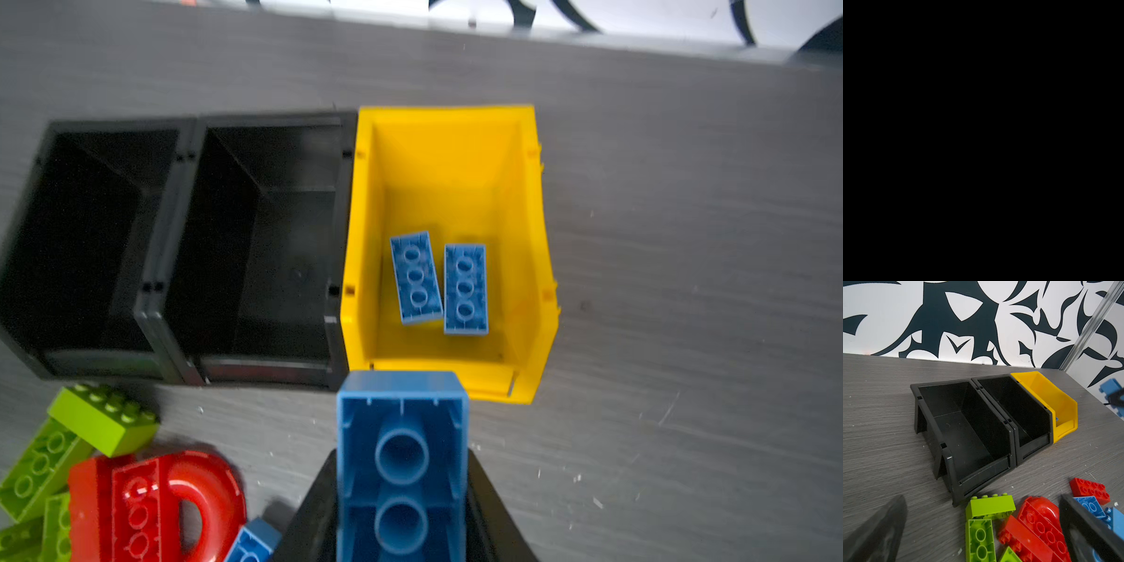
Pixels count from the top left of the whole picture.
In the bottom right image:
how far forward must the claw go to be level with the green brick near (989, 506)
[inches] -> around 3.0 inches
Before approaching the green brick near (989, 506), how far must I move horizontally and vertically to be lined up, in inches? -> right: 0.6 inches / down: 4.3 inches
